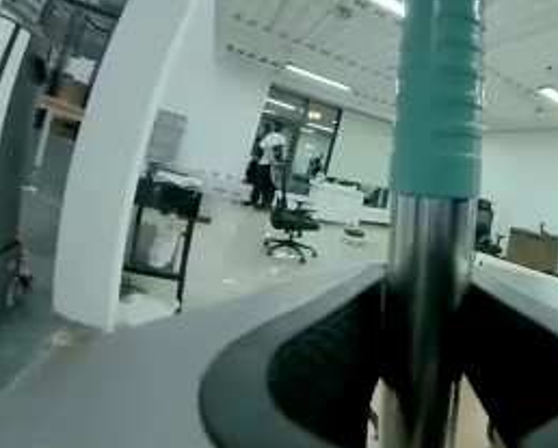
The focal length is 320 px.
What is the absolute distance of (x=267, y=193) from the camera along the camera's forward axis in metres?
6.33

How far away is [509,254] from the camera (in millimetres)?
4571

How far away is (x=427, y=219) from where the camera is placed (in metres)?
0.08

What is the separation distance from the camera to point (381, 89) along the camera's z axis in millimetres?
5030

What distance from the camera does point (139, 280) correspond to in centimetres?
224.7

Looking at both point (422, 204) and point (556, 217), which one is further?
point (556, 217)

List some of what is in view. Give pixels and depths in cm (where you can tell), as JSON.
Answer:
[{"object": "mop", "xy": [420, 282], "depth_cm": 8.4}, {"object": "ribbed sleeve", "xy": [437, 55]}]

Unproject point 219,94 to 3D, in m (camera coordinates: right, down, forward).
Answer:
(-1.263, -2.407, 6.307)

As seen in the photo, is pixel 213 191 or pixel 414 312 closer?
pixel 414 312

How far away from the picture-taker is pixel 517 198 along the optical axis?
4725 mm

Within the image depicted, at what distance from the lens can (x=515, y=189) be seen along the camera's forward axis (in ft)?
15.61

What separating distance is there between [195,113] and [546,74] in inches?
237.14

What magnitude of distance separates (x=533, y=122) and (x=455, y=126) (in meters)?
5.94

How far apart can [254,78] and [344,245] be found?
372.5 cm

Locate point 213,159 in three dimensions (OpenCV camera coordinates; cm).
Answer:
(-129.4, -119.0, 658.3)

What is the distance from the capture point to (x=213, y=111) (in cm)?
636.8

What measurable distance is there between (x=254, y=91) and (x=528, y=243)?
580.6 cm

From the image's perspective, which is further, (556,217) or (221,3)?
(556,217)
